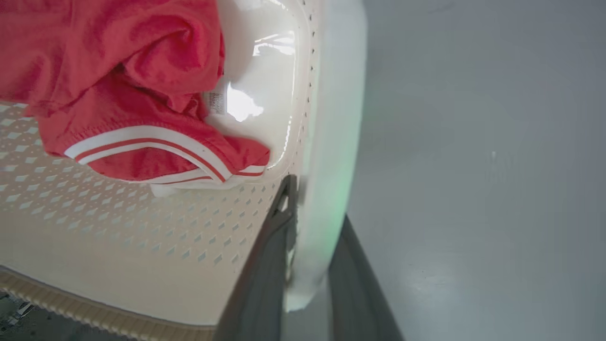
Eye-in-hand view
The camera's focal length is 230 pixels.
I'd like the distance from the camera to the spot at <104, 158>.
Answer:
Approx. 18.7 cm.
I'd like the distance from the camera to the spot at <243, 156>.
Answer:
Approx. 23.8 cm.
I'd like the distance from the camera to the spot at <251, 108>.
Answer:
Approx. 24.1 cm.
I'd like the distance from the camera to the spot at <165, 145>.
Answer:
Approx. 20.1 cm.
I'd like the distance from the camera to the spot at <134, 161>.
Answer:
Approx. 19.8 cm.
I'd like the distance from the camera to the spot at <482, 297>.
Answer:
Approx. 27.7 cm.
